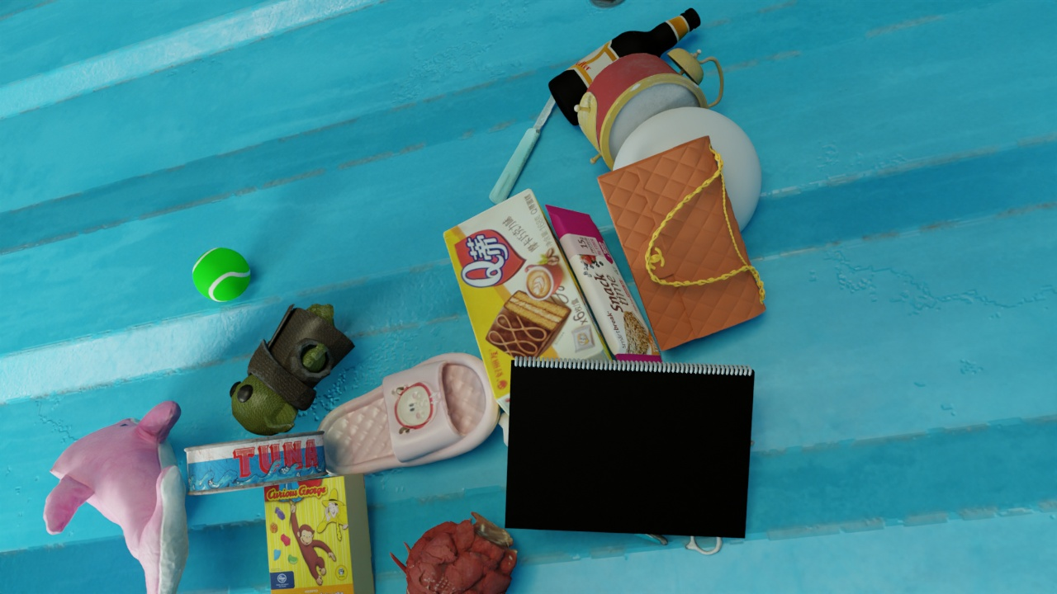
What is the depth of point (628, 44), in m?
0.83
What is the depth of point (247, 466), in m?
0.72
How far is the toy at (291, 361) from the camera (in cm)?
81.1
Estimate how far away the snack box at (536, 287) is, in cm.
75.5
